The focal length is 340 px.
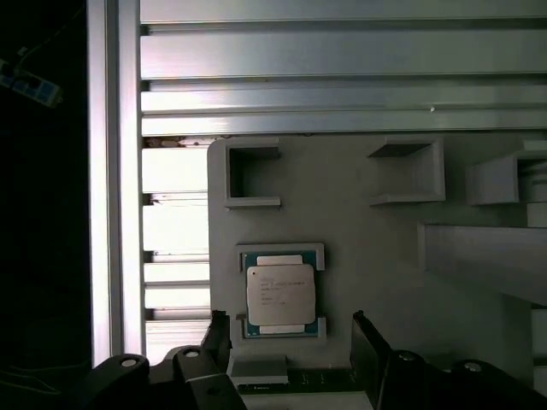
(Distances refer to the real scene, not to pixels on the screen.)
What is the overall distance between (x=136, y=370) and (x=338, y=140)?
0.603ft

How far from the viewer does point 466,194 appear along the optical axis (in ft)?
0.753

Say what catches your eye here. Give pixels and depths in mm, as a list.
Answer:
- grey fixture plate (367, 248): 228 mm
- cpu (279, 294): 212 mm

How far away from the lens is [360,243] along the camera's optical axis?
0.748 feet

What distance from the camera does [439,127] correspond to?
0.236 m

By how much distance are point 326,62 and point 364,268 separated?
0.145 metres

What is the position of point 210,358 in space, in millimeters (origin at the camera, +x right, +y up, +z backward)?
(-19, -46, -104)

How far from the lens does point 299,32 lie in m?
0.237

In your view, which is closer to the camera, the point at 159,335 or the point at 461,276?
the point at 461,276

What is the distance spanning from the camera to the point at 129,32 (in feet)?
0.779

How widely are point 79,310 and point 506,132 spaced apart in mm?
1179

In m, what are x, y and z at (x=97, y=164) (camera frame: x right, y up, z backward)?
(-0.121, 0.033, -0.235)

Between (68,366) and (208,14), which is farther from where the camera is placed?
(68,366)

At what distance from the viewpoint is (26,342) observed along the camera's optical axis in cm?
106.0

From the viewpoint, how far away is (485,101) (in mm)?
237

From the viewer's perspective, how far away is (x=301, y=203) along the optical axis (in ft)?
0.748

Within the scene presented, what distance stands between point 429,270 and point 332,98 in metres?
0.133

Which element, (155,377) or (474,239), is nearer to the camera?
(155,377)
